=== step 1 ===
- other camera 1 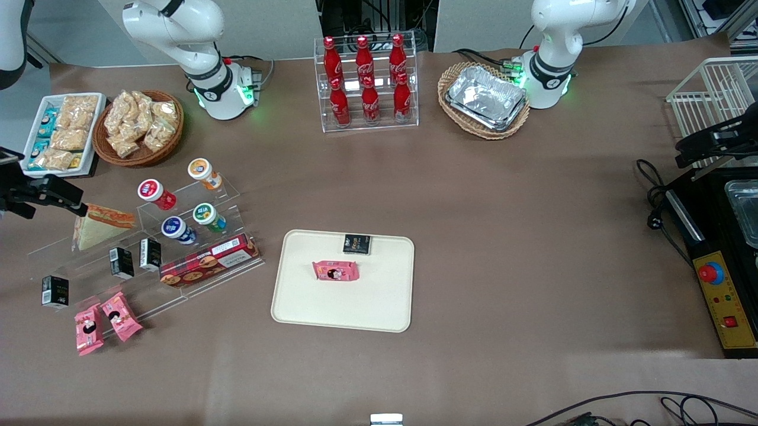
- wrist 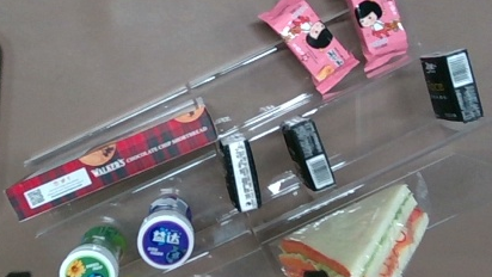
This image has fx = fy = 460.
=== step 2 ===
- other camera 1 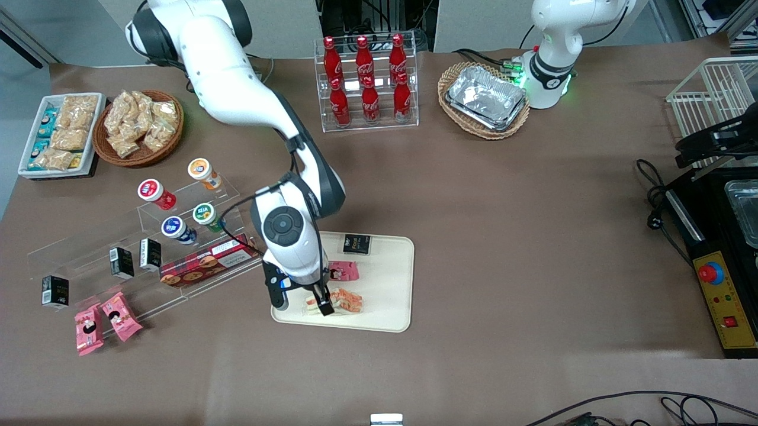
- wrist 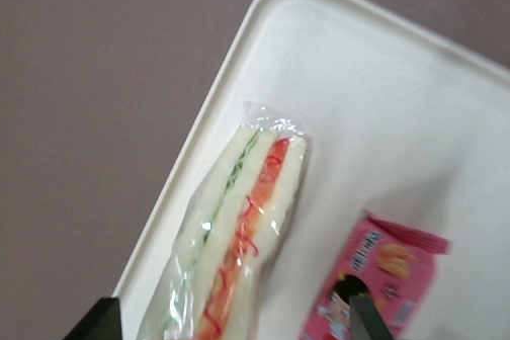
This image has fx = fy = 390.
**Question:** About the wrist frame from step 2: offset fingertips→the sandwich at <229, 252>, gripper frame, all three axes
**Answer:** 0.8 cm left, 0.5 cm up and 4.1 cm forward

